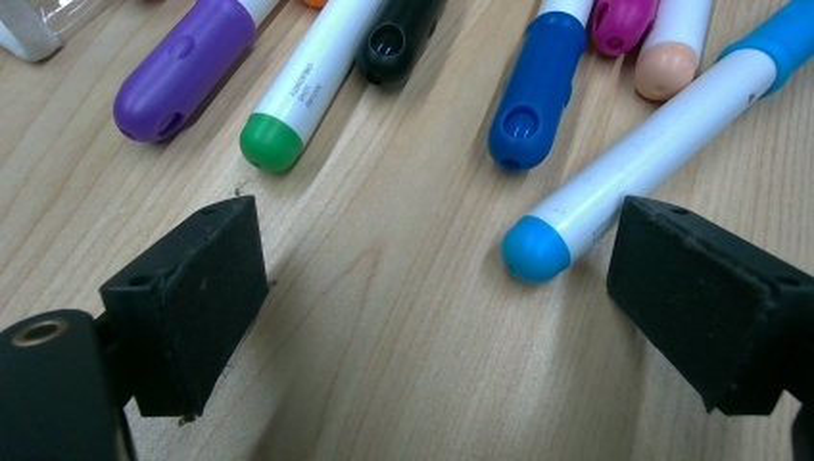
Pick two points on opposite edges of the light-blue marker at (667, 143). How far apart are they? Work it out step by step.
Real size ≈ 1.3 cm
Edges: (648, 120), (683, 161)
Apparent size = √((683 − 648)² + (161 − 120)²) = 54 px
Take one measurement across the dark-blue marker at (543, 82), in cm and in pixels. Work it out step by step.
Real size ≈ 1.6 cm
Edges: (511, 71), (571, 93)
Apparent size = √((571 − 511)² + (93 − 71)²) = 64 px
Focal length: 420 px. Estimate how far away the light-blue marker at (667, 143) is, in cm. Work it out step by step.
Depth = focal length × real size ÷ apparent size = 420 × 1.3 ÷ 54 = 10.1 cm
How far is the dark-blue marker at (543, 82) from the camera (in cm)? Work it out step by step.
Depth = focal length × real size ÷ apparent size = 420 × 1.6 ÷ 64 = 10.5 cm
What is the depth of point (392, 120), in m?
0.119
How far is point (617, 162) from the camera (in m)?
0.098
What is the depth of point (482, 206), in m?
0.109
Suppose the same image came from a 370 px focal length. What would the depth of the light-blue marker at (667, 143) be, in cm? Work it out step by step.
Depth = focal length × real size ÷ apparent size = 370 × 1.3 ÷ 54 = 8.9 cm
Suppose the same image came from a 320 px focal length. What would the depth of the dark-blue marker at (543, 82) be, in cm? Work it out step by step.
Depth = focal length × real size ÷ apparent size = 320 × 1.6 ÷ 64 = 8.0 cm
